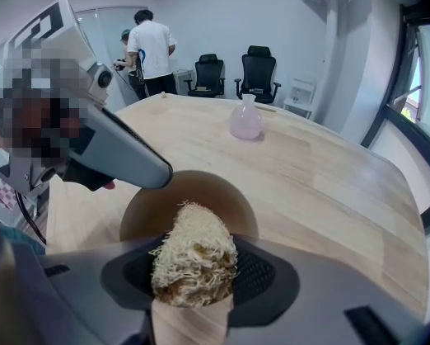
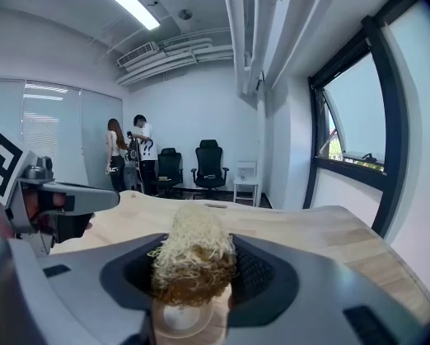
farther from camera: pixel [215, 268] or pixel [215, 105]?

pixel [215, 105]

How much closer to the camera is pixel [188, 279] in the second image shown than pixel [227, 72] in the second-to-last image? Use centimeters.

181.1cm

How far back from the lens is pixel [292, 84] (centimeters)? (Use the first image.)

~156.4cm

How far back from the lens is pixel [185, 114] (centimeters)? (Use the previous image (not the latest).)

~40.1cm

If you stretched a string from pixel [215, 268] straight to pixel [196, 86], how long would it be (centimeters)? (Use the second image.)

~290.8cm

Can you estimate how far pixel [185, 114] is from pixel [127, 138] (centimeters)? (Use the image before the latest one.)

~38.5cm

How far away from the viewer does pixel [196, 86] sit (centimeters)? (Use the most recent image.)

~227.5cm

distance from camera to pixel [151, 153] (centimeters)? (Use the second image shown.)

~210.1cm

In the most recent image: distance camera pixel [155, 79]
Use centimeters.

~235.9cm

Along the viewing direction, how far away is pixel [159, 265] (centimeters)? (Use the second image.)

~6.0cm

